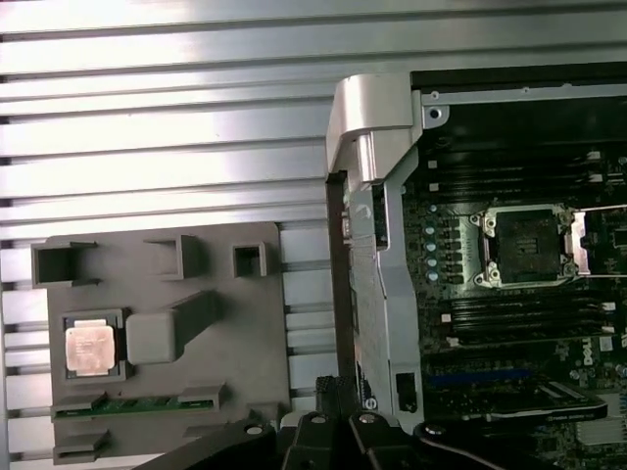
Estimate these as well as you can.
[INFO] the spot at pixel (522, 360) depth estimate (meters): 0.354
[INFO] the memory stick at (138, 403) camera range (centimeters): 34.4
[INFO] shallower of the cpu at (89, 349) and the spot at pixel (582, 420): spot at pixel (582, 420)
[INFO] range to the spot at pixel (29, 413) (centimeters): 36.2
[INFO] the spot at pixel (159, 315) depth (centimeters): 22.3
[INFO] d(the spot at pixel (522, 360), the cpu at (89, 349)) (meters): 0.392
